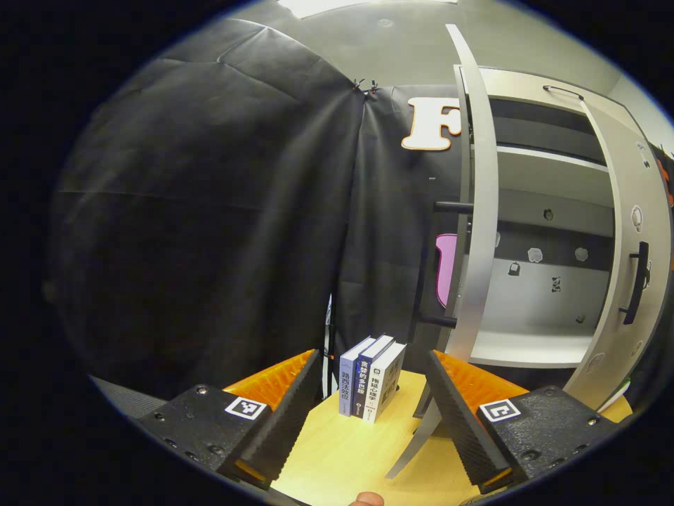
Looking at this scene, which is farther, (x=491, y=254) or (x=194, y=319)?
(x=194, y=319)

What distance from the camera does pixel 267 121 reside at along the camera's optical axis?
457mm

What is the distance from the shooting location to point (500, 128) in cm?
40.1

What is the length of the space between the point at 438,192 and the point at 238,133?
62.2 centimetres

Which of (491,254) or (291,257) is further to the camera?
(291,257)

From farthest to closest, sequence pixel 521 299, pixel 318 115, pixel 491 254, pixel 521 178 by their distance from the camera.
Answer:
1. pixel 318 115
2. pixel 521 299
3. pixel 521 178
4. pixel 491 254

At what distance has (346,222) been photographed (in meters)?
0.781

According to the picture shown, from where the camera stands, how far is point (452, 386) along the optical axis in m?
0.081

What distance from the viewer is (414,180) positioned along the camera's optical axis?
2.307 ft

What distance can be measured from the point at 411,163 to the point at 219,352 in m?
0.861

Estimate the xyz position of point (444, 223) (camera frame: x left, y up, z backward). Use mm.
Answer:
(-322, 105, -615)

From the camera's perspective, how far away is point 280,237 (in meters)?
0.559

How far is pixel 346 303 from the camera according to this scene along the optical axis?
2.571ft

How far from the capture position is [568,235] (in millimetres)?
369

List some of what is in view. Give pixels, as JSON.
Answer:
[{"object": "table", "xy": [350, 450]}]

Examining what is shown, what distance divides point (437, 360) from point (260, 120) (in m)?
0.608

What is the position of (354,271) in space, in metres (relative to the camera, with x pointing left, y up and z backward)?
(-0.059, -0.074, -0.777)

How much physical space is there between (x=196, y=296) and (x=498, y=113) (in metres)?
0.816
